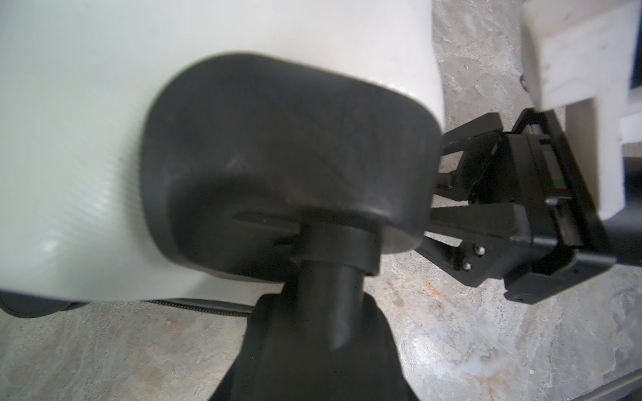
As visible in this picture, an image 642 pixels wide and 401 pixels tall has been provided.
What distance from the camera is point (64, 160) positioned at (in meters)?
0.046

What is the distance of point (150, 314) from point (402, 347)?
0.262 meters

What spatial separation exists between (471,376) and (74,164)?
1.111 ft

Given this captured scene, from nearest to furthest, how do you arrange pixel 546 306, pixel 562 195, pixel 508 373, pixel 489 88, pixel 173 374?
pixel 562 195, pixel 173 374, pixel 508 373, pixel 546 306, pixel 489 88

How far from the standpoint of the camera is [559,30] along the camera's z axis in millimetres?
75

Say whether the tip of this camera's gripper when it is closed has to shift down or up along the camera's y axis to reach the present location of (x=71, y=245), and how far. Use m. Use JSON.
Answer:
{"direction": "up", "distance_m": 0.044}

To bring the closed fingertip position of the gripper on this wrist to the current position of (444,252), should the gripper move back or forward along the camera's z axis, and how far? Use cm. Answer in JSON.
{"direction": "forward", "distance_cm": 6.7}

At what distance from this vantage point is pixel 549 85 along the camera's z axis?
0.086m

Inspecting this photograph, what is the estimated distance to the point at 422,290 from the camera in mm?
255

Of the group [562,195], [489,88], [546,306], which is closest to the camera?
[562,195]

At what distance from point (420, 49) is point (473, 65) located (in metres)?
0.405

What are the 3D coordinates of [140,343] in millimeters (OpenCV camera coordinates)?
(-166, 120, 219)

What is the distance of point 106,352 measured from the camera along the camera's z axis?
0.215 m

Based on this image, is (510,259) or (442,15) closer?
(510,259)

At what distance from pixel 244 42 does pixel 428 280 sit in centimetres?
27.9

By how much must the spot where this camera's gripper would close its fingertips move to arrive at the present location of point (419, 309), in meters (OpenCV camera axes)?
(0.122, 0.050, 0.156)

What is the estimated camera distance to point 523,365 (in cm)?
24.5

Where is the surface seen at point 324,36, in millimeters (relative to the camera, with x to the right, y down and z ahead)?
(3, -39, 53)

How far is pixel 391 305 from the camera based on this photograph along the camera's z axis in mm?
248

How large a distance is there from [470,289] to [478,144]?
0.176 m

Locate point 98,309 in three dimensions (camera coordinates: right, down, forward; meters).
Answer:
(-0.211, 0.090, 0.223)

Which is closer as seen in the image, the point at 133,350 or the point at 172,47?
the point at 172,47

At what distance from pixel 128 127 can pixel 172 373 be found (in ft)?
0.820

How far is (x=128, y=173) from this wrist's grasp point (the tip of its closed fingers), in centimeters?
8.4

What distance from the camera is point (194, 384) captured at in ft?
0.704

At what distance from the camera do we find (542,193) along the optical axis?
4.61 inches

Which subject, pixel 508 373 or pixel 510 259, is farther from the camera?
pixel 508 373
